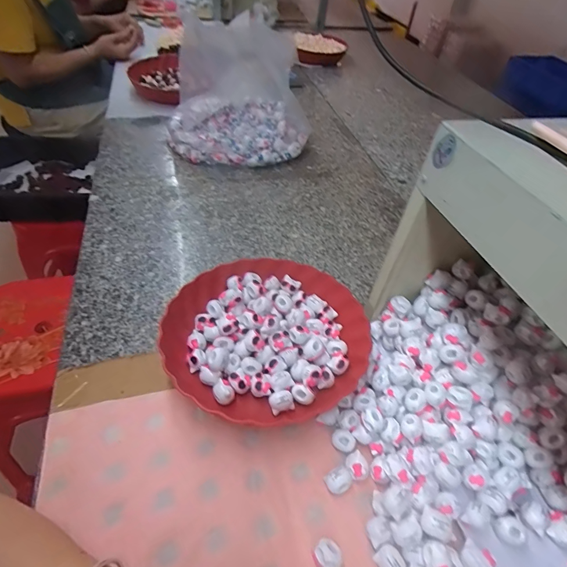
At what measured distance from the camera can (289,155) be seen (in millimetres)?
791

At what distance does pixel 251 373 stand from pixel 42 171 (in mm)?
977

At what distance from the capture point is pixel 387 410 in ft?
1.274

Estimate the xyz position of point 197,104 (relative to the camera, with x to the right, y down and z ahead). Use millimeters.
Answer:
(-181, -374, 773)

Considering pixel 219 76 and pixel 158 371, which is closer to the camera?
pixel 158 371

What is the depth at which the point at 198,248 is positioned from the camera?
1.948 feet

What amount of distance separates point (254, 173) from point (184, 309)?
408 mm

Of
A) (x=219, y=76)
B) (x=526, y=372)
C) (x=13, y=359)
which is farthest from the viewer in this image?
(x=219, y=76)

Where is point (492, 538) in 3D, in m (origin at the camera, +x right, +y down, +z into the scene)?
(0.189, 0.231, 0.335)

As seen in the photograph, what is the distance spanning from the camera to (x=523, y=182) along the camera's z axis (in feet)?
0.845

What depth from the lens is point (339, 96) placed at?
1094 millimetres

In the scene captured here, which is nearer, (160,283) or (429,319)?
(429,319)

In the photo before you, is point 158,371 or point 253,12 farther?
point 253,12

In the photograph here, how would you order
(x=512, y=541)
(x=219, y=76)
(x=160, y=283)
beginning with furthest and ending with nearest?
(x=219, y=76), (x=160, y=283), (x=512, y=541)

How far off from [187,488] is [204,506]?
0.023m

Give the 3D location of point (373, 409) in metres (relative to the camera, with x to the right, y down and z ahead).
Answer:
(0.093, 0.131, 0.384)

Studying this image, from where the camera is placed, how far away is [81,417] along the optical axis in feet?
1.257

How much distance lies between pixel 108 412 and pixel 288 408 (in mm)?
191

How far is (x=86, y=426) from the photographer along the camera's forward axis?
37.7 cm

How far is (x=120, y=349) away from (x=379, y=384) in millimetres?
311

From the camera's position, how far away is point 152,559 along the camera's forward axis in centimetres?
31.5

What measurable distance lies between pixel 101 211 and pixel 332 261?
396 millimetres

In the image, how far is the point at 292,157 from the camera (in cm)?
79.4
